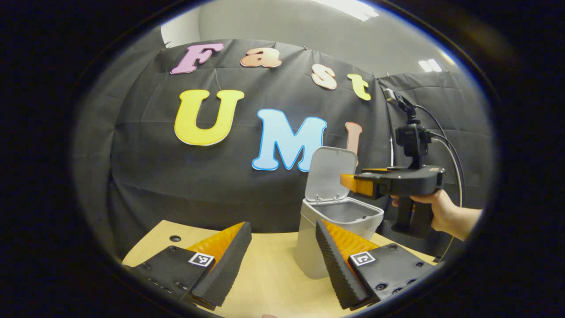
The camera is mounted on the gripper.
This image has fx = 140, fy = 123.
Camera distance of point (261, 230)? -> The depth is 70.5 centimetres.
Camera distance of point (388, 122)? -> The depth is 97.4 centimetres.
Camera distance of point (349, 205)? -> The depth is 50.1 centimetres.
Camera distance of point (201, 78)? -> The depth is 57.0 centimetres.
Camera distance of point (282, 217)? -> The depth is 73.3 centimetres.
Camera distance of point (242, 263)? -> The depth is 40.8 centimetres.
